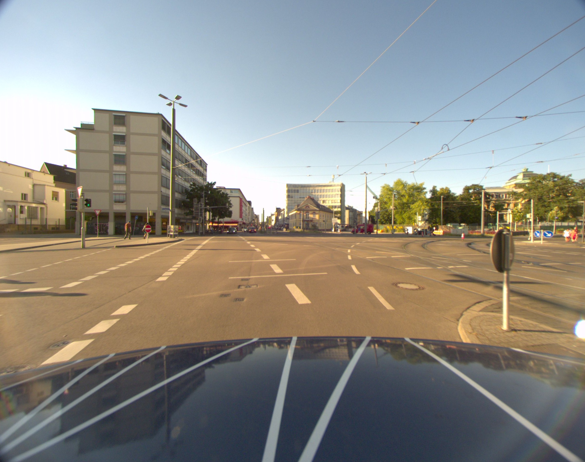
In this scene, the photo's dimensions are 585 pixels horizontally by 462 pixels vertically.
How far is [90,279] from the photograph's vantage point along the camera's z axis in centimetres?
693

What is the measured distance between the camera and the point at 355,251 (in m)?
14.1

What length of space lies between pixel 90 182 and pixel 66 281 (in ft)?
124

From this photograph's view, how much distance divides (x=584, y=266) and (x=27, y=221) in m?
63.9

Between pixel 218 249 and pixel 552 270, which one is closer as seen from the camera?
pixel 552 270

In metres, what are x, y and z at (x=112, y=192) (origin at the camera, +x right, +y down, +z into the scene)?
(-28.09, -6.05, 34.50)

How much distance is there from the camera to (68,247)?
1517 centimetres

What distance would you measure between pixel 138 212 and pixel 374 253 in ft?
121

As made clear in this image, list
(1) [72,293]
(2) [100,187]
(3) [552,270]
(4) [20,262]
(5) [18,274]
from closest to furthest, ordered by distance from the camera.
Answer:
(1) [72,293] → (5) [18,274] → (3) [552,270] → (4) [20,262] → (2) [100,187]

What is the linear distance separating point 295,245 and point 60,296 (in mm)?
14018

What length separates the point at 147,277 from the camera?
7.18 m

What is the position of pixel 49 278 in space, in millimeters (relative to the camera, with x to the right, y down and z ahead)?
(-7744, 1515, 7090)

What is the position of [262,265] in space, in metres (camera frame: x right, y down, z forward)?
(-1.25, 1.45, 9.14)

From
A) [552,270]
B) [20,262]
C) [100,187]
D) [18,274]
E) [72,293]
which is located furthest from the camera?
[100,187]

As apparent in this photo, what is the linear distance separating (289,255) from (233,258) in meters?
2.88

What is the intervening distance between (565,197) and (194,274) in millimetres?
126083

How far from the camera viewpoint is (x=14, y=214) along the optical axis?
121ft

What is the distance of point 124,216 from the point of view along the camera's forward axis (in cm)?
3730

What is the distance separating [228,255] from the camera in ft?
39.1

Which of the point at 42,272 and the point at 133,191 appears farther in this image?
the point at 133,191

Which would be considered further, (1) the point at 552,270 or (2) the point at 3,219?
(2) the point at 3,219

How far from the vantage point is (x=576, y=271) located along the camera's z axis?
8319mm

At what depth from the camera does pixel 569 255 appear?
13387 millimetres
